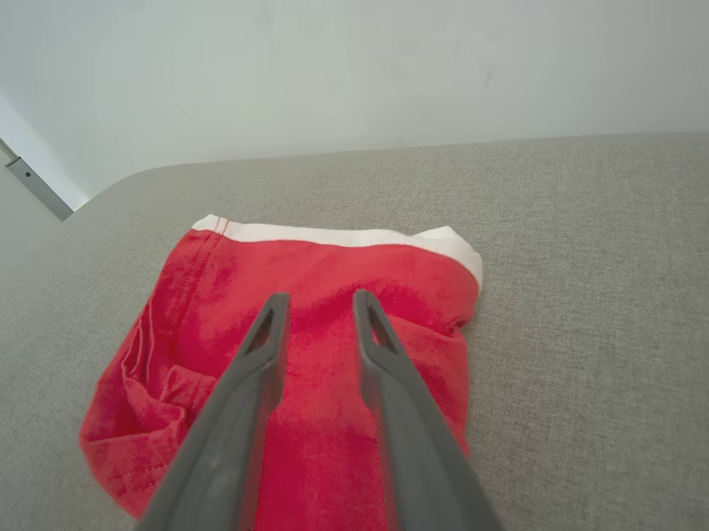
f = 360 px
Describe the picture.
A folded red cloth item with a white edge lies on a grey surface in front of a pale wall, with two blurry grey gripper fingers in the foreground.

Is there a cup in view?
No, there isn't.

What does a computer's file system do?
It organizes how data is stored and retrieved on a storage device.

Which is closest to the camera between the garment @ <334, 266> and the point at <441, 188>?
The garment @ <334, 266>

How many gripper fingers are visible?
Two gripper fingers are visible.

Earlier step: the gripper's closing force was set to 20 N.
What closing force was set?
20 N.

